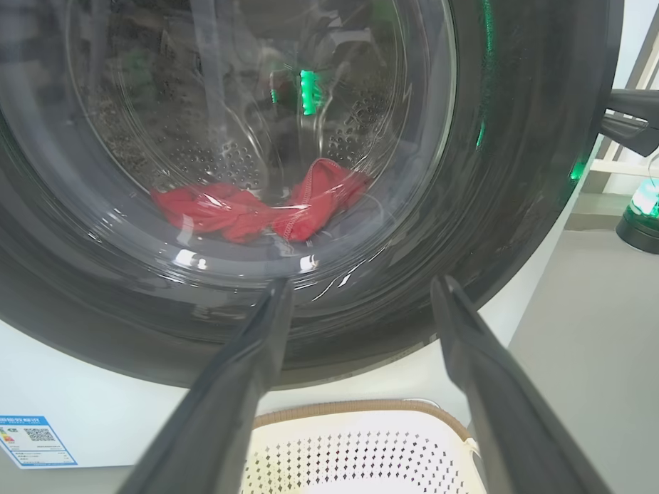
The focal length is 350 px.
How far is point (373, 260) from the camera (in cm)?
31.8
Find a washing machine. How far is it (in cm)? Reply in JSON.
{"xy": [189, 140], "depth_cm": 32.4}
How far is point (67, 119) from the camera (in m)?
0.266
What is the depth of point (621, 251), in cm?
123.7
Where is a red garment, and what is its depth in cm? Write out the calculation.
Position in the image: (211, 207)
Opposite edges: (174, 225), (365, 189)
Size in the image = sqrt((365 - 174)**2 + (225 - 189)**2) = 194 px
Real size ~ 19.4 cm
Distance = focal length * real size / size in the image = 350 * 19.4 / 194 = 35.0 cm
